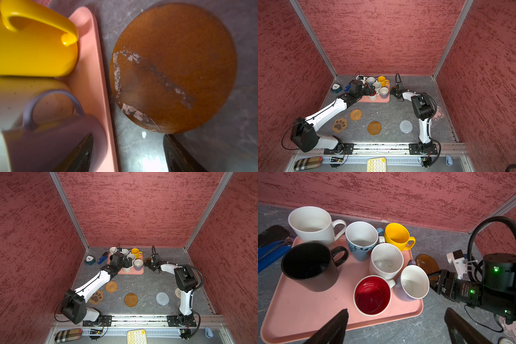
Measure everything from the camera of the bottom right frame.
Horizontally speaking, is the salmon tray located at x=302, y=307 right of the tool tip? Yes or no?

No.

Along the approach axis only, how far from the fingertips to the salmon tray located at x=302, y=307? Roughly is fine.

10 centimeters.

